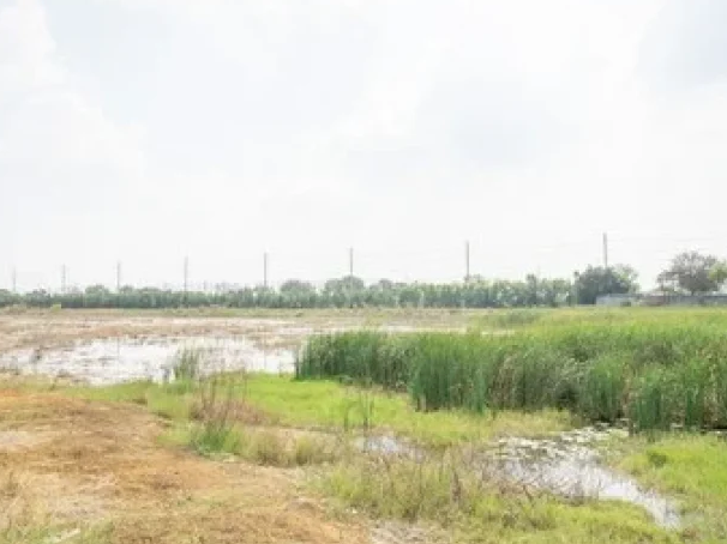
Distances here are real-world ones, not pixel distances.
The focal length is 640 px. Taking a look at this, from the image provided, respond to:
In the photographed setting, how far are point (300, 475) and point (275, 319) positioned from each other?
47.9m

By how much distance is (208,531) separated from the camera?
584cm

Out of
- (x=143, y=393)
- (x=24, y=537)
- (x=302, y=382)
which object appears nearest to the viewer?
(x=24, y=537)

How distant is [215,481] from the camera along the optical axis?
7861 mm

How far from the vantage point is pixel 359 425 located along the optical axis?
480 inches

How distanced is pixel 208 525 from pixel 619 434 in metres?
8.30

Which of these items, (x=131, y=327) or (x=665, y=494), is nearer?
(x=665, y=494)

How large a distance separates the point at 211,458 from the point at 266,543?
4.02 m

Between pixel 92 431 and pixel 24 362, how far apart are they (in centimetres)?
1547

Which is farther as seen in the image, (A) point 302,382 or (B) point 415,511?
(A) point 302,382

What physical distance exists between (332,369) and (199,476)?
425 inches

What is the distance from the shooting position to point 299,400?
47.7 feet

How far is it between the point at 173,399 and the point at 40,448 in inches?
181

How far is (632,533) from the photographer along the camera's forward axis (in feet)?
20.9

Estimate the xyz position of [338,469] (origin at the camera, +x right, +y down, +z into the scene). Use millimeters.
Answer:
(-341, 2672, 8453)

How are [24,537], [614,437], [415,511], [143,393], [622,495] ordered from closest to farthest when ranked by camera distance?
1. [24,537]
2. [415,511]
3. [622,495]
4. [614,437]
5. [143,393]

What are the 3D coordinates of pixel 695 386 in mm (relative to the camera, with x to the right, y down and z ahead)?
(5985, 2114, 11815)

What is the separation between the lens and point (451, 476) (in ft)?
25.5

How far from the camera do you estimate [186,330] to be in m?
42.4

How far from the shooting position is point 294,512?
21.6ft

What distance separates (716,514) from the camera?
704cm

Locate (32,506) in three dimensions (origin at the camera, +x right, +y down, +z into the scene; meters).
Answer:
(-3.55, 2.53, 6.56)

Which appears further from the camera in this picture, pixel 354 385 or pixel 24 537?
pixel 354 385
